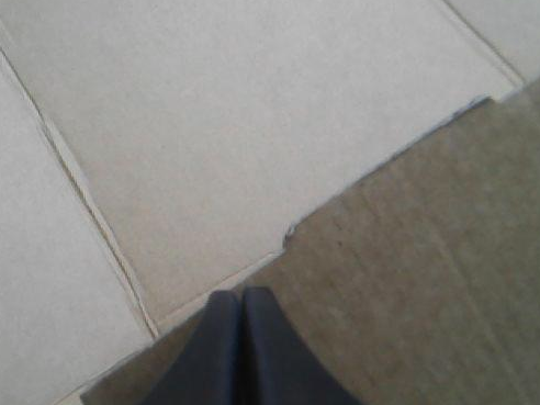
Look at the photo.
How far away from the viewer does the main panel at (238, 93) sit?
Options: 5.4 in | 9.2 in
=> 9.2 in
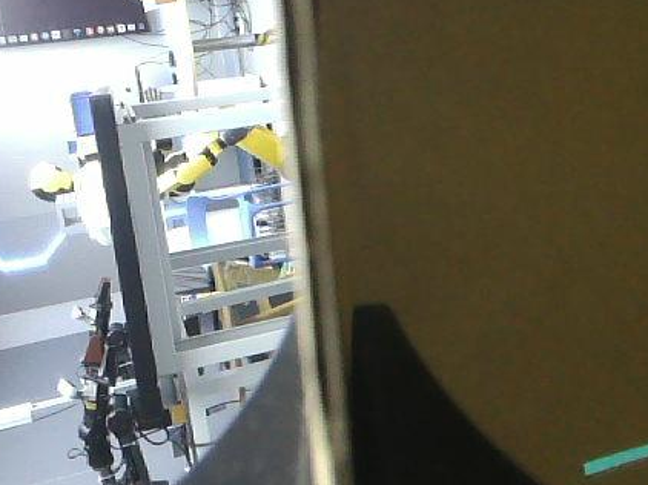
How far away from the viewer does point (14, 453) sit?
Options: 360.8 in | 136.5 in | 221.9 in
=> 221.9 in
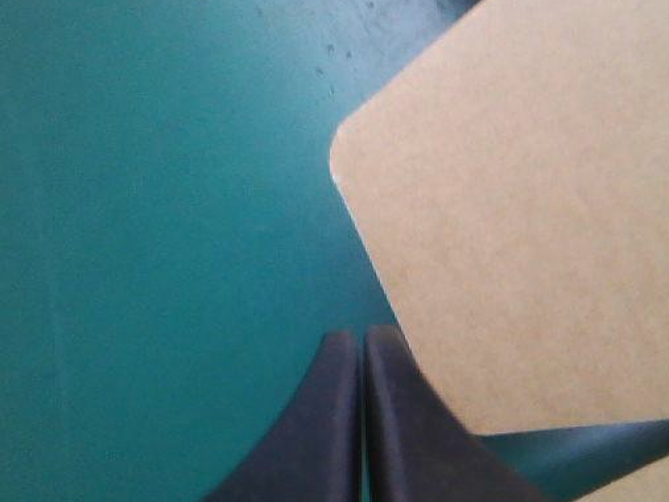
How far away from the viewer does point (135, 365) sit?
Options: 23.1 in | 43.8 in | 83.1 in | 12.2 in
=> 12.2 in
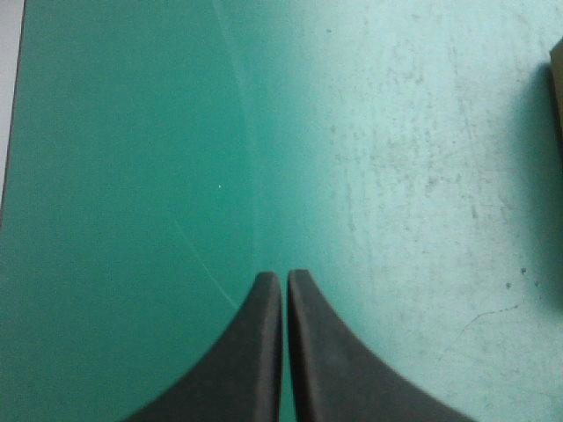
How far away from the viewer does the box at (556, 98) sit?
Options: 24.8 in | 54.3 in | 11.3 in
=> 11.3 in
